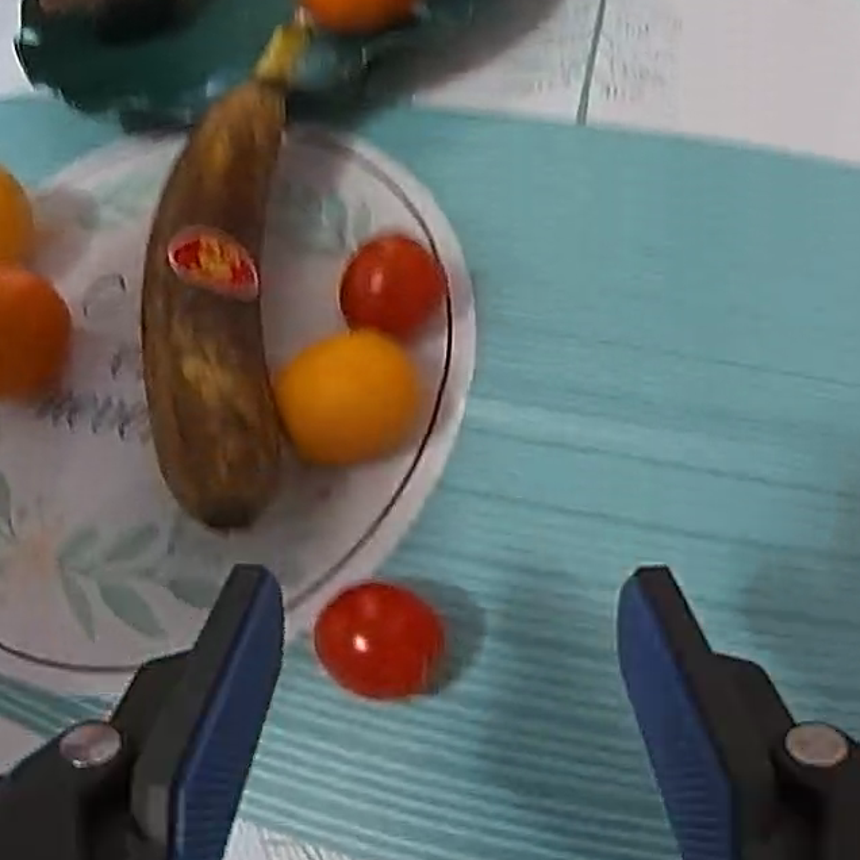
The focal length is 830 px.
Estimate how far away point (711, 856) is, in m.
0.073
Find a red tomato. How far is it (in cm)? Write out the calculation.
Location: (381, 644)
Opposite edges: (322, 612), (436, 670)
Span in the image = √((436 − 322)² + (670 − 612)²) = 128 px
Physical span ≈ 2.7 cm
Distance from the camera = focal length × physical span ÷ span in the image = 830 × 2.7 ÷ 128 = 17.5 cm
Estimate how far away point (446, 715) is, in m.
0.177
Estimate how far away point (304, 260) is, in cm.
25.0
